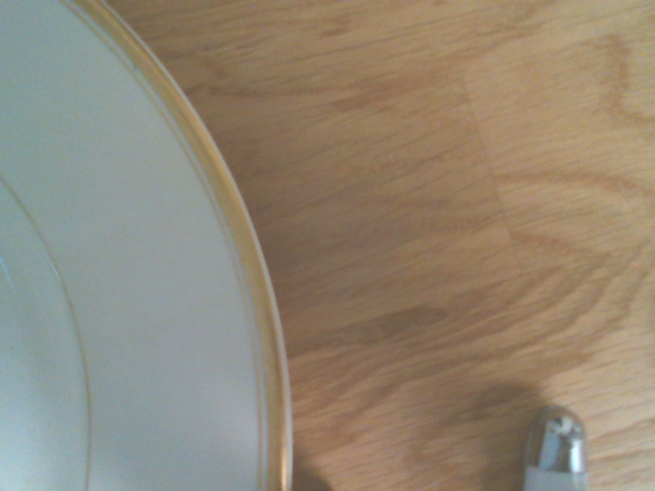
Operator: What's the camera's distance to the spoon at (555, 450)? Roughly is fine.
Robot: Its depth is about 142 mm.
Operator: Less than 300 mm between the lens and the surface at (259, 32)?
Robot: Yes.
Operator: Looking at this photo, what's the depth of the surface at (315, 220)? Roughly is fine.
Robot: I'd estimate 158 mm.
